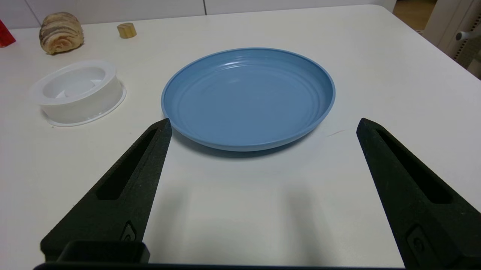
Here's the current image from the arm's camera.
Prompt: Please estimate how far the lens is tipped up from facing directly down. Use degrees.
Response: 46

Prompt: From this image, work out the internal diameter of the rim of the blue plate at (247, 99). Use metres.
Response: 0.19

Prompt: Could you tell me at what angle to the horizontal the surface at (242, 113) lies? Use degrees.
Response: 1

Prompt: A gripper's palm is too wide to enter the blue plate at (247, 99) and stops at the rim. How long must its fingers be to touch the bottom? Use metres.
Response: 0.02

